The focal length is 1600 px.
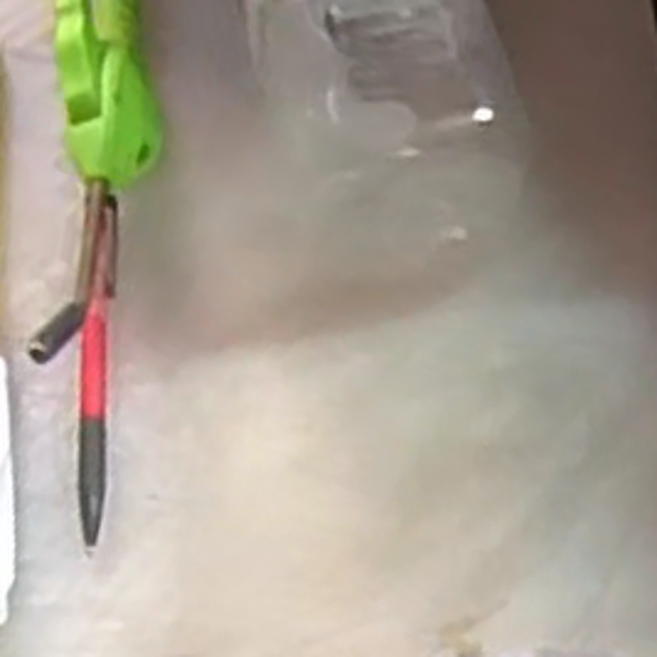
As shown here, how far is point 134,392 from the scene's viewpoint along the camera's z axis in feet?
1.815

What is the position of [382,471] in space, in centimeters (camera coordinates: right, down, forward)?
(1.9, 4.9, 54.7)

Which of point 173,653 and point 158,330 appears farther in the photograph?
point 158,330

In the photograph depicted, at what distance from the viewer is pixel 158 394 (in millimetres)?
555

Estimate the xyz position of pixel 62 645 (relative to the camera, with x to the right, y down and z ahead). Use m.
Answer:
(-0.086, 0.103, 0.514)

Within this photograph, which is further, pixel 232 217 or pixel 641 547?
pixel 232 217

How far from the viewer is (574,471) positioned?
546 mm

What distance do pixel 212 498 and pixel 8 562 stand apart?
71 millimetres

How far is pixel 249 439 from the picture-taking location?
21.67 inches

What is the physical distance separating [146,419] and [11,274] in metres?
0.075

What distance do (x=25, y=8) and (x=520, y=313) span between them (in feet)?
0.748

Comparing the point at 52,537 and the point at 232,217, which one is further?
the point at 232,217

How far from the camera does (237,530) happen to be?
53.5 cm

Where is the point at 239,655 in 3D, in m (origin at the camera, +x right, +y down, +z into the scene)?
(-0.029, 0.106, 0.515)

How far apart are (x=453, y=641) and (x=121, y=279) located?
174 mm

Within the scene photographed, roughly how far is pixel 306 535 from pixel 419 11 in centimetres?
18.1

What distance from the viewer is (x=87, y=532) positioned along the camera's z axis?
0.527 metres

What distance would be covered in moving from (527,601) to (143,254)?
187 millimetres

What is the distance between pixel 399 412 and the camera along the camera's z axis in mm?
557

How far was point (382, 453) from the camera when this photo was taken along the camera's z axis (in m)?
0.550

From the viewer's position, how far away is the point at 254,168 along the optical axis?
0.595 meters
